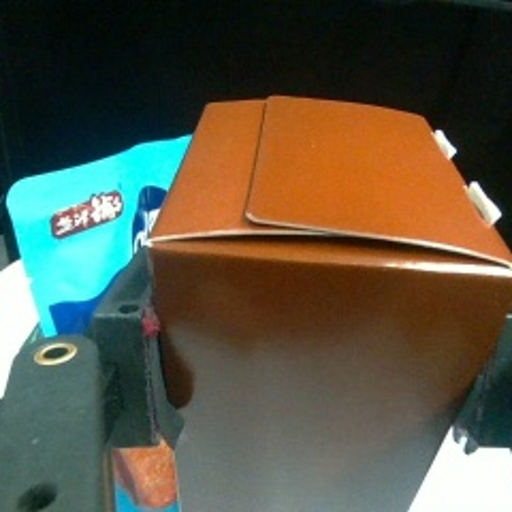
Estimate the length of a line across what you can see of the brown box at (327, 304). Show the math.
Physical span ≈ 5.6 cm
Opposite edges: (156, 304), (510, 304)
Span in pixels = 510 - 156 = 354 px
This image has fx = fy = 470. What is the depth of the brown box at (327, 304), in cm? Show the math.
Distance = focal length · physical span / span in pixels = 470 · 5.6 / 354 = 7.4 cm
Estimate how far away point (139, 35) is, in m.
1.060
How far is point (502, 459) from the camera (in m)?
0.403
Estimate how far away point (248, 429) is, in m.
0.089
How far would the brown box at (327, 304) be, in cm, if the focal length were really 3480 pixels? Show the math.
Distance = focal length · physical span / span in pixels = 3480 · 5.6 / 354 = 55.1 cm
